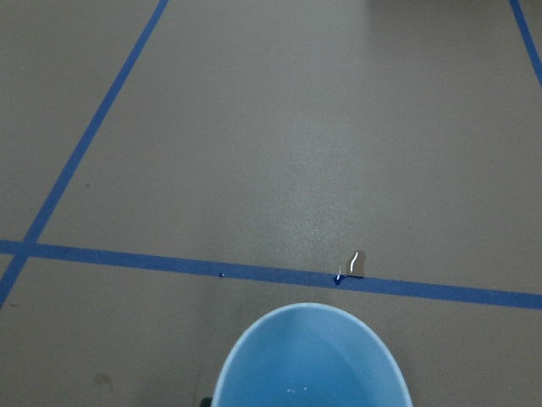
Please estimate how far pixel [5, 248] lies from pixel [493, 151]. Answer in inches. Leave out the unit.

14.6

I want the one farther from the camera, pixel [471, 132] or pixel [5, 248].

pixel [471, 132]

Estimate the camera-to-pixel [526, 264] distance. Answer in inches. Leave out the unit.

10.1

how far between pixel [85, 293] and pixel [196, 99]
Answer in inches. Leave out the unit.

7.5

